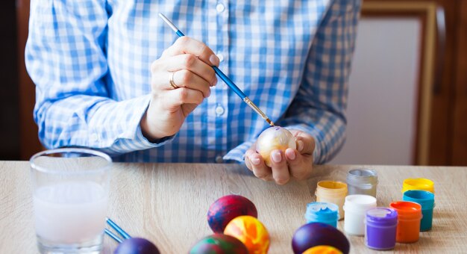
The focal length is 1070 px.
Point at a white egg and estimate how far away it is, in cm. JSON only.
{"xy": [274, 142], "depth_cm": 127.8}
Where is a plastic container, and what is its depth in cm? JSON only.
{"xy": [424, 204], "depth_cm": 118.7}
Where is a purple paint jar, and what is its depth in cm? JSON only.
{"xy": [380, 228], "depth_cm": 112.3}
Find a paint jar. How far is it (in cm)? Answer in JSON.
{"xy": [356, 213], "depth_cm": 116.3}
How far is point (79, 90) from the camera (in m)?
1.49
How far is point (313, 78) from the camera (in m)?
1.58
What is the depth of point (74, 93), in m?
1.50
